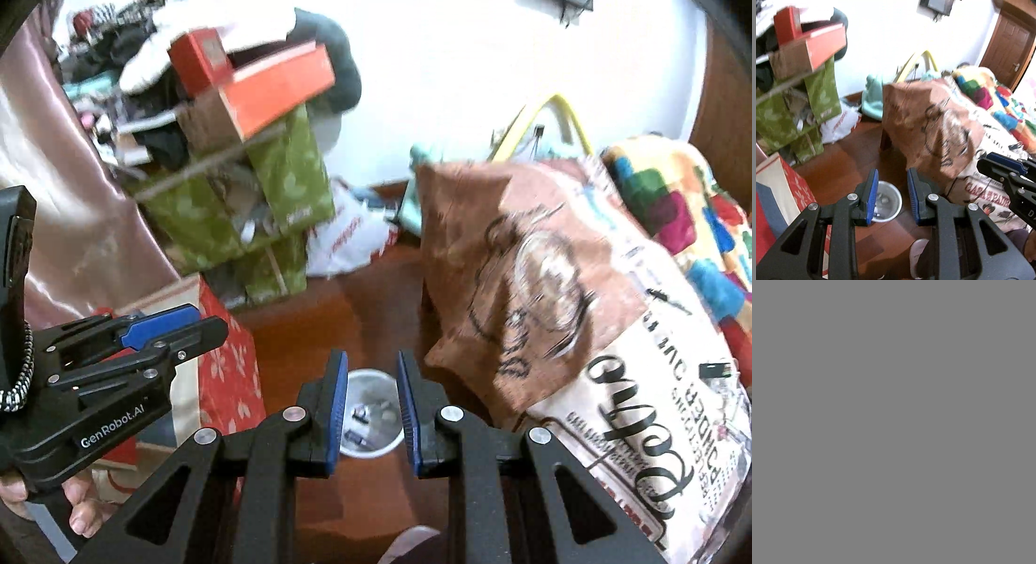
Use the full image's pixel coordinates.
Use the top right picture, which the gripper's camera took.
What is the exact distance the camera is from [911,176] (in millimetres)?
104

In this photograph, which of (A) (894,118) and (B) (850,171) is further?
(B) (850,171)

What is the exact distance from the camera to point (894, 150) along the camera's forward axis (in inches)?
35.90

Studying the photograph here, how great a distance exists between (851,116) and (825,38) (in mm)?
606

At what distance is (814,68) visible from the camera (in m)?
0.25

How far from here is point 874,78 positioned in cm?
81.5

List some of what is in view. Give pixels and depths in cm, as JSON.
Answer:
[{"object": "trash bin", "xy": [886, 201], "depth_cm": 65.3}, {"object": "reddish wooden floor", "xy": [858, 155], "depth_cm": 83.2}]

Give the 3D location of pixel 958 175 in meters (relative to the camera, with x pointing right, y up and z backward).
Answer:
(0.216, -0.123, -0.411)

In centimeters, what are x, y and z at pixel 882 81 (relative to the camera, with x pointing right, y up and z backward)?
(-9.4, 39.7, -82.6)

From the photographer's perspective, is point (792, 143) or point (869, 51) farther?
point (869, 51)

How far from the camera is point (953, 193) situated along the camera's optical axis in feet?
1.44

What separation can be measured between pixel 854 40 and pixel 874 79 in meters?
0.36

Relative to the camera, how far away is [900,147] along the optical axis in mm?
599

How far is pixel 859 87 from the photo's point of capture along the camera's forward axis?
42.61 inches

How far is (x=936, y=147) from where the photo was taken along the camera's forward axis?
44.2 centimetres

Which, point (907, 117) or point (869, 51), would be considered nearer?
point (907, 117)

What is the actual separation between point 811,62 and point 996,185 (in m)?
0.70

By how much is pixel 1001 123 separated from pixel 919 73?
1.14 m
